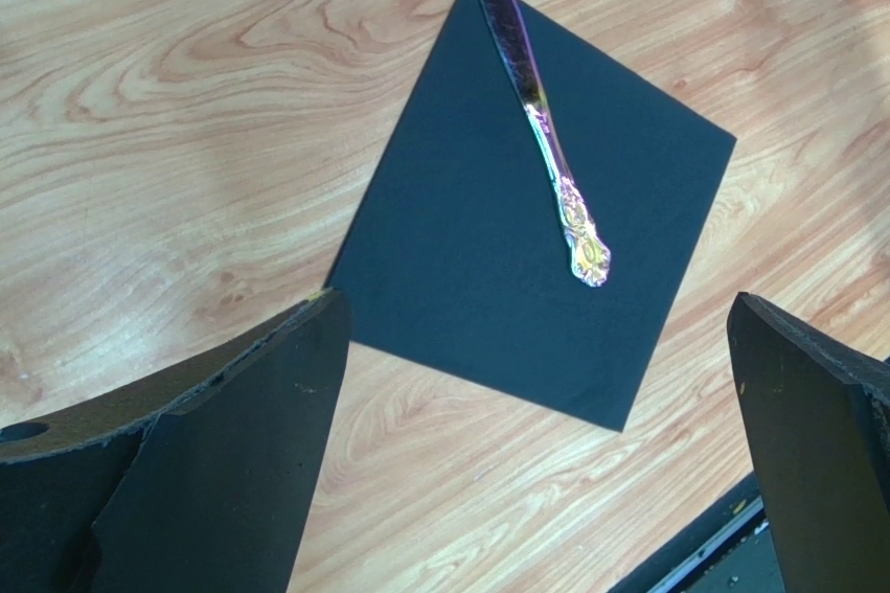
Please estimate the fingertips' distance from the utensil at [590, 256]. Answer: About 249 mm.
